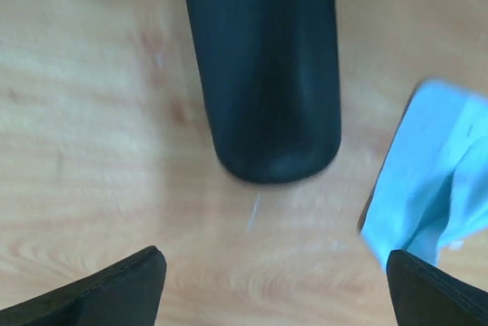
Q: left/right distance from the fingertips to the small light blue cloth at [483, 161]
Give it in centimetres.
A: Should be 12.1 centimetres right.
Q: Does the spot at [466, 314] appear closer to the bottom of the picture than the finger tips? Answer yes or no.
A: Yes.
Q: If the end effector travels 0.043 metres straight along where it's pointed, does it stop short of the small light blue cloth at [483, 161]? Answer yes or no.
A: yes
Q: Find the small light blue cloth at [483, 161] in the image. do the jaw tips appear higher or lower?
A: In the image, the jaw tips appear lower than the small light blue cloth at [483, 161].
